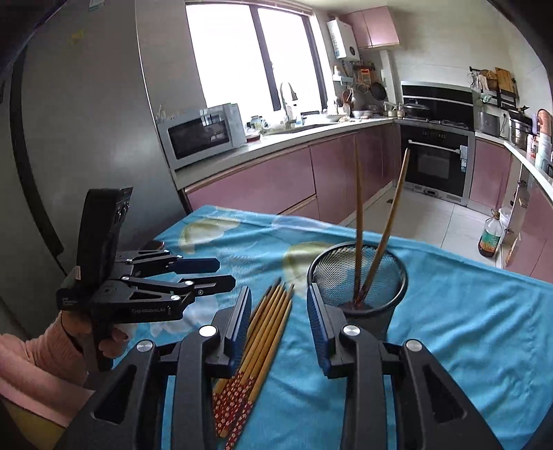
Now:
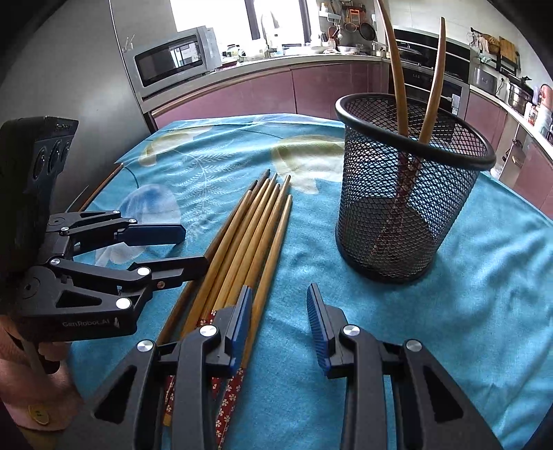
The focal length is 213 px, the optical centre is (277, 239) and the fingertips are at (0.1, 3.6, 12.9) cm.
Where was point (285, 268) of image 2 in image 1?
[283, 349]
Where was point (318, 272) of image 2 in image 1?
[303, 352]
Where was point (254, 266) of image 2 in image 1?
[262, 353]
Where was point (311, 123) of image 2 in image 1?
[316, 230]
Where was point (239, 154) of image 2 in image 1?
[259, 259]
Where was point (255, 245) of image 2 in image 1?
[265, 338]
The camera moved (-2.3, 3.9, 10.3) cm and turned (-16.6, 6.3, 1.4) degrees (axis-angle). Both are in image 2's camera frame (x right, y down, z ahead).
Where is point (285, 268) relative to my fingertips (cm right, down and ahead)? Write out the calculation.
Match in image 1: (283, 349)
Lens distortion: small
Corrected for the turn = (283, 349) rotated by (16.6, -6.3, -1.4) degrees = (262, 280)
Parallax in x = 262 - 285 = -23 px
Pixels from centre = 262 - 277 = -15 px
Depth = (focal length × move right - pixels from centre × move ahead) / parallax = (213 × (-2.3) - (-15) × 10.3) / (-23) = (-489.9 - (-154.5)) / (-23) = -335.4 / (-23) = 14.6 cm
Right of the camera = (x - centre x) × depth / focal length = (285 - 277) × 14.6 / 213 = 0.5 cm
Down from the camera = (y - centre y) × depth / focal length = (268 - 239) × 14.6 / 213 = 2.0 cm
Offset = (right, down, depth) - fingertips = (0.5, 2.0, 14.6) - (0.1, 3.6, 12.9) = (0.4, -1.6, 1.7) cm
If I closed now, would that point be between the fingertips? no
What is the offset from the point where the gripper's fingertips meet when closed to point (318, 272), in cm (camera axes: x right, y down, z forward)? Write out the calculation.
Match in image 1: (303, 352)
Lens distortion: large, but it mostly cancels out here
Corrected for the turn = (303, 352) rotated by (16.6, -6.3, -1.4) degrees = (280, 281)
Parallax in x = 280 - 318 = -38 px
Pixels from centre = 280 - 277 = 3 px
Depth = (focal length × move right - pixels from centre × move ahead) / parallax = (213 × (-2.3) - 3 × 10.3) / (-38) = (-489.9 - 30.9) / (-38) = -520.8 / (-38) = 13.7 cm
Right of the camera = (x - centre x) × depth / focal length = (318 - 277) × 13.7 / 213 = 2.6 cm
Down from the camera = (y - centre y) × depth / focal length = (272 - 239) × 13.7 / 213 = 2.1 cm
Offset = (right, down, depth) - fingertips = (2.6, 2.1, 13.7) - (0.1, 3.6, 12.9) = (2.5, -1.5, 0.8) cm
If I closed now, would that point be between the fingertips? maybe
